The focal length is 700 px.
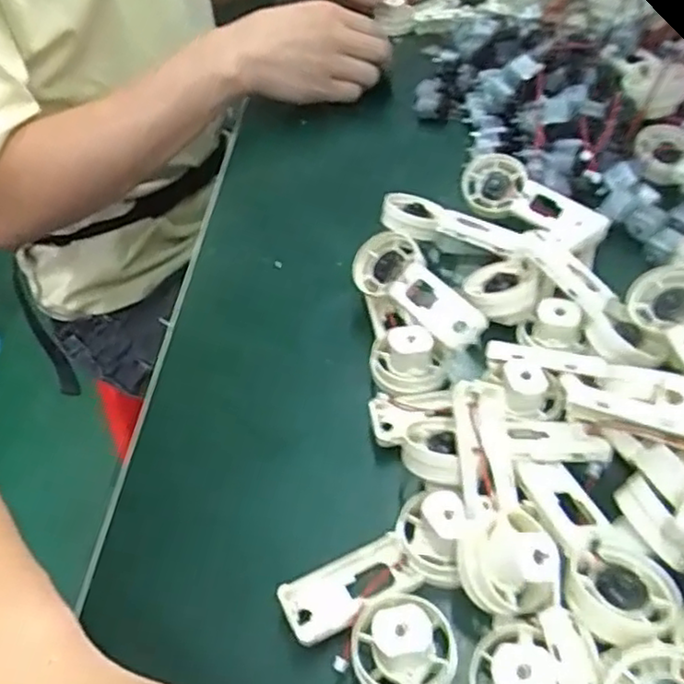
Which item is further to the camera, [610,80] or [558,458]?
[610,80]

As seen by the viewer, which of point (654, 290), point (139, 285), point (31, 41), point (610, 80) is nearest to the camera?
point (654, 290)

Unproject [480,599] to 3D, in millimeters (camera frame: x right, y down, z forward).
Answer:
(54, 99, 268)

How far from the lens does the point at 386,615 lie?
25.7 centimetres

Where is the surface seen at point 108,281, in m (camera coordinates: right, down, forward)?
(-0.230, -0.059, 0.683)

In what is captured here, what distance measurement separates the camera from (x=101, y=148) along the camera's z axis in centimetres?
51.6

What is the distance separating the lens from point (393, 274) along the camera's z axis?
380 millimetres

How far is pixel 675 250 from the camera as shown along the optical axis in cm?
38.3

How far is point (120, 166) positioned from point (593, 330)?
37.0 cm

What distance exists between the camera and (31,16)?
528 mm

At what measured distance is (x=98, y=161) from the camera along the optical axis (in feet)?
1.709

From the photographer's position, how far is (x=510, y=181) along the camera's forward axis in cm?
43.2

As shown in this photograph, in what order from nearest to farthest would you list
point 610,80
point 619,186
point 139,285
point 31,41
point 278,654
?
point 278,654 → point 619,186 → point 610,80 → point 31,41 → point 139,285

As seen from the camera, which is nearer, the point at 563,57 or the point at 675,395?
the point at 675,395

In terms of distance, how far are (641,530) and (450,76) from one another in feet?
1.260

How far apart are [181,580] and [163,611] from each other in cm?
1.6

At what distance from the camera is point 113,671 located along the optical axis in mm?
222

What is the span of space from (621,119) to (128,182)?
359 mm

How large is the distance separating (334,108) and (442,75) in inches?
3.43

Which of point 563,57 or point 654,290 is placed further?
point 563,57

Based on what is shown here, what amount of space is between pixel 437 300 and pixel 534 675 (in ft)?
0.595

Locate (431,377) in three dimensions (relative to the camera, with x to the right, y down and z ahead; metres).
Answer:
(0.045, 0.018, 0.350)

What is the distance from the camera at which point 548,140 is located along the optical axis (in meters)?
0.444
